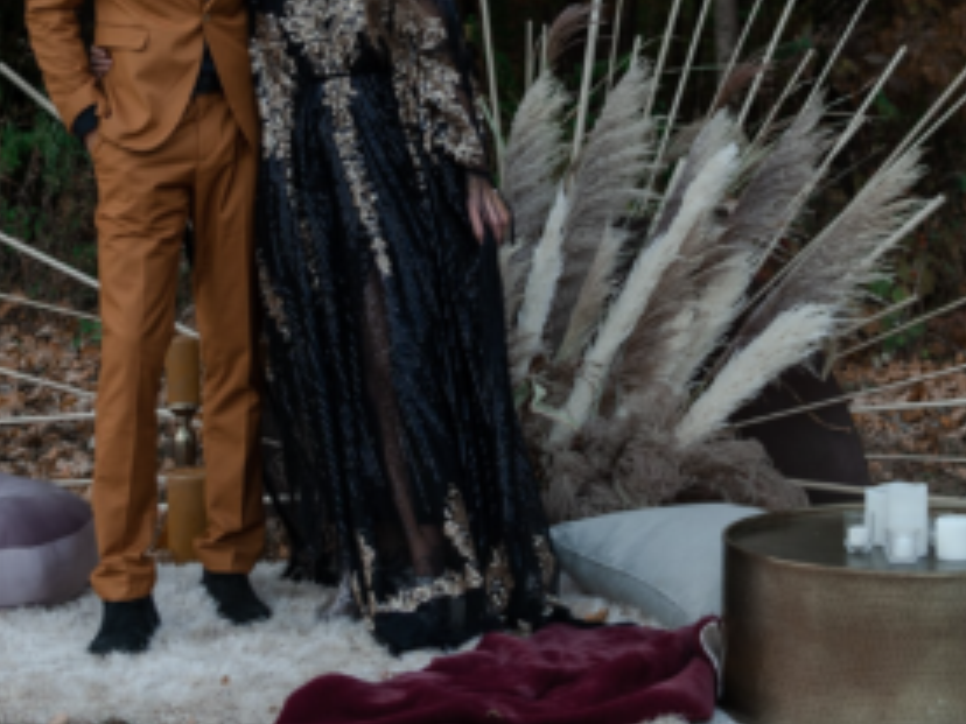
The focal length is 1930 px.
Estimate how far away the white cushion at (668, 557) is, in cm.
342.2
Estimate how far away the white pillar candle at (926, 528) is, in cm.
280.7
